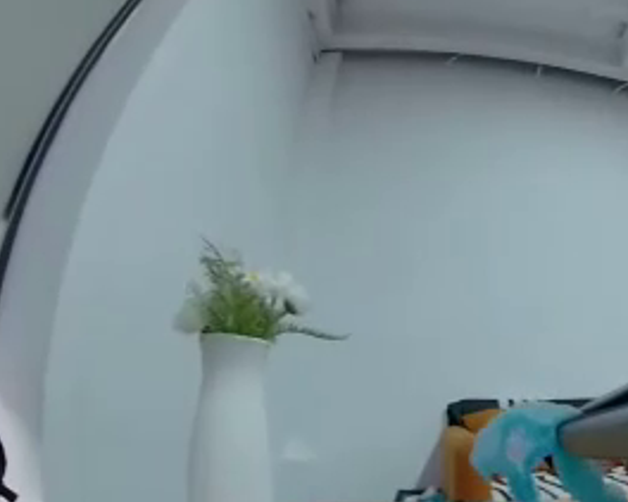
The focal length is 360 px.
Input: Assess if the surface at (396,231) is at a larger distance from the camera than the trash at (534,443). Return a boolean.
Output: true
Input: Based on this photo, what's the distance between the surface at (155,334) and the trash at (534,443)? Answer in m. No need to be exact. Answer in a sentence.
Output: The direct distance between the surface at (155,334) and the trash at (534,443) works out to 1.0 meters.
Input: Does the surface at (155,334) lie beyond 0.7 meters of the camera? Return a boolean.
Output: true
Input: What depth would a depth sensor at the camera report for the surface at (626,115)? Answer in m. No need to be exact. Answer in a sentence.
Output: Seen from the camera, the surface at (626,115) lies at a depth of 1.7 meters.
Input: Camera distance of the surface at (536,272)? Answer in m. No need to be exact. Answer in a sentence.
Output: Relative to the camera, the surface at (536,272) sits at a depth of 1.5 meters.
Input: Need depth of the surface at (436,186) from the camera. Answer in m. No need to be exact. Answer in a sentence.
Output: The surface at (436,186) lies at roughly 1.8 meters from the camera.
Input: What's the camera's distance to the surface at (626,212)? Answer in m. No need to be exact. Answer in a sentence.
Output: The surface at (626,212) appears at a camera distance of 1.5 meters.
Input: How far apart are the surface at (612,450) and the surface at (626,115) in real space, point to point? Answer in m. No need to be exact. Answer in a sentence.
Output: The straight-line distance between the surface at (612,450) and the surface at (626,115) is 2.6 meters.
